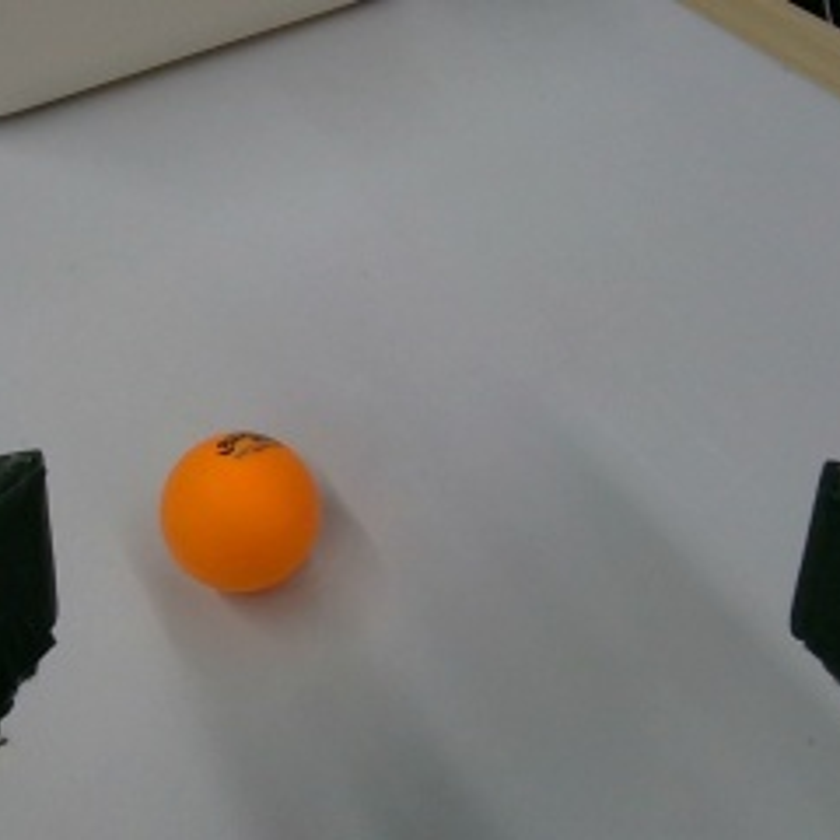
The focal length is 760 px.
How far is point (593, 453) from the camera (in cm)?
23.1
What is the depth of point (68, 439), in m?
0.229
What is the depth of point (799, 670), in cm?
19.5
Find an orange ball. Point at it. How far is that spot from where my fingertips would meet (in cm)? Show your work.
Where the fingertips would meet: pixel (405, 464), depth ≈ 11.2 cm
Orange ball: pixel (239, 498), depth ≈ 17.7 cm
Forward = object depth − fingertip depth = 17.7 − 11.2 = 6.5 cm
Right of the fingertips ≈ -3.3 cm
Down from the fingertips ≈ 1.2 cm
Straight-line distance = √(forward² + right² + down²) = √(6.5² + (-3.3)² + 1.2²) = 7.4 cm
